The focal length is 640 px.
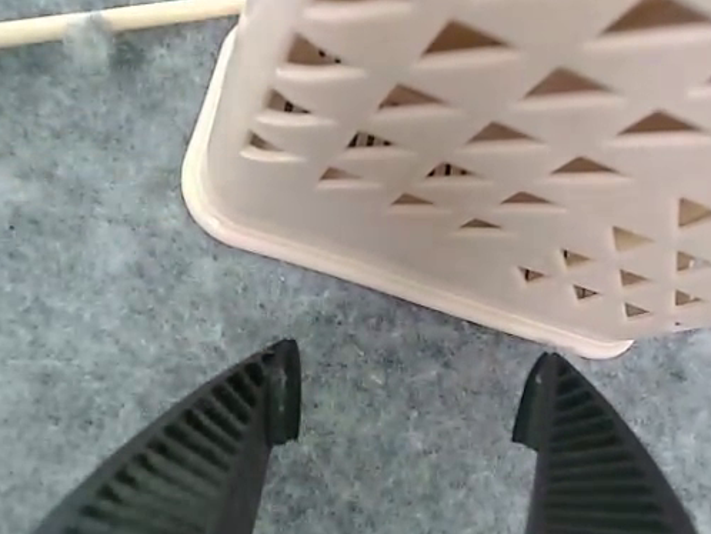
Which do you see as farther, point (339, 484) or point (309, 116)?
point (339, 484)

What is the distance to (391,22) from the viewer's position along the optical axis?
80mm

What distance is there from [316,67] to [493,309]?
0.101m

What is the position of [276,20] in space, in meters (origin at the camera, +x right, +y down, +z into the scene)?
(-0.011, -0.033, 0.086)

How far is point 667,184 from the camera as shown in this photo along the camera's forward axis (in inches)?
4.07

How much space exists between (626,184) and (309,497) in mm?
99

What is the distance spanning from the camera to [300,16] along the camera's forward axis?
0.083 meters

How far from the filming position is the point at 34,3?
161 mm

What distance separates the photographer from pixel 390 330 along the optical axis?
0.555 feet

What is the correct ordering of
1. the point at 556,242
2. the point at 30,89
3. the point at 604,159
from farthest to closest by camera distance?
the point at 30,89, the point at 556,242, the point at 604,159

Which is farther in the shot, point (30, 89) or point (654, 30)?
point (30, 89)

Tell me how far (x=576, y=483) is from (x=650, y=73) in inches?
2.31

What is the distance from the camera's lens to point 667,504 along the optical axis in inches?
3.62

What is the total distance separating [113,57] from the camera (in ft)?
0.536

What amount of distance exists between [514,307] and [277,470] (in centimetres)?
7.4

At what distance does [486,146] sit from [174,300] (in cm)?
8.6

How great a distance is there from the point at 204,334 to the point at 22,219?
0.161ft

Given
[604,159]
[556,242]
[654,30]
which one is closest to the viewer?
[654,30]

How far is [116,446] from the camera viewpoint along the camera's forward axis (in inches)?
5.60

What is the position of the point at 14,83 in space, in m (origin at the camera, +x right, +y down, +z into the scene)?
(-0.082, -0.044, 0.154)

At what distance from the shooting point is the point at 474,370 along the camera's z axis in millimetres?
174

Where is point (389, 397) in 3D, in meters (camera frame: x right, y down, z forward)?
(0.009, 0.033, 0.165)

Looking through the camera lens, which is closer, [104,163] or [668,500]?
[668,500]
